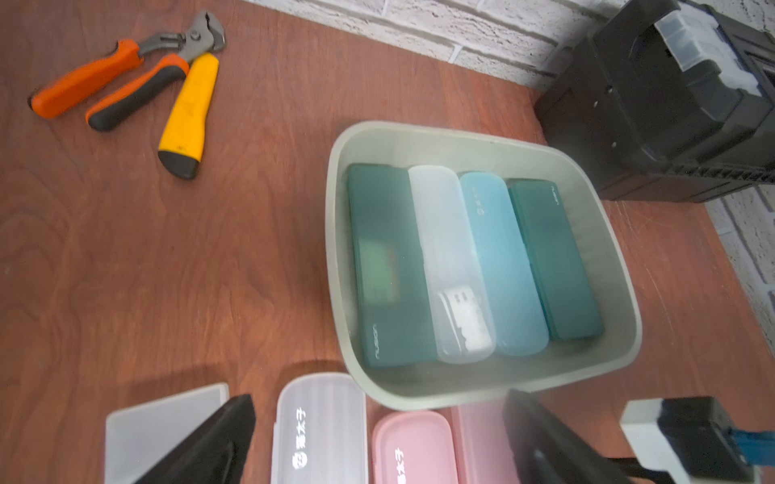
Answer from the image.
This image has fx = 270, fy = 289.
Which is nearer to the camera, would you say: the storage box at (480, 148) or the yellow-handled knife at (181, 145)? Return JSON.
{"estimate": "yellow-handled knife"}

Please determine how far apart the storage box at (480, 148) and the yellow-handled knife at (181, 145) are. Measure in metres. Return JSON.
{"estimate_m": 0.322}

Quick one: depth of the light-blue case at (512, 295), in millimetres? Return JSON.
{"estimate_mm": 316}

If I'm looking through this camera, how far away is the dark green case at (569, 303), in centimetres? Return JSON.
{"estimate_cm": 32.4}

